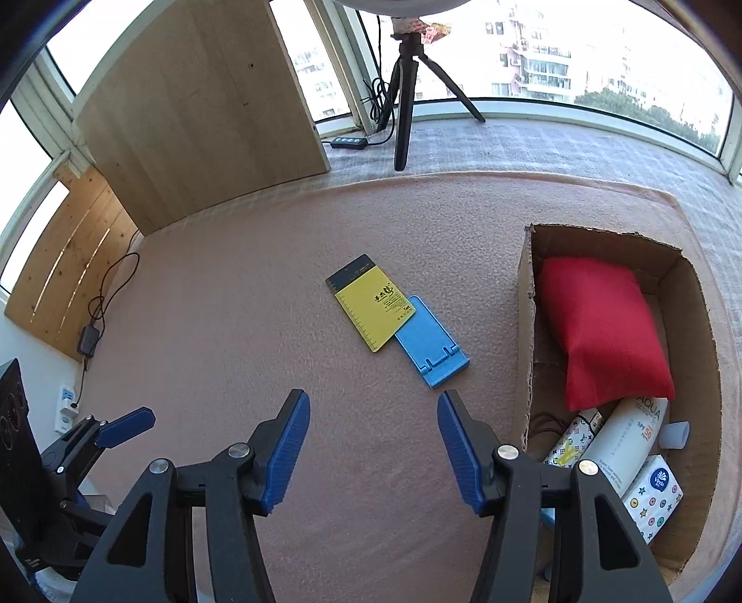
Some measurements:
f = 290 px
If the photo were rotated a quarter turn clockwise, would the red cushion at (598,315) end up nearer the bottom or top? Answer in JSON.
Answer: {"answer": "bottom"}
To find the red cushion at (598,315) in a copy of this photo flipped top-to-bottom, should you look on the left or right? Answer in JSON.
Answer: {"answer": "right"}
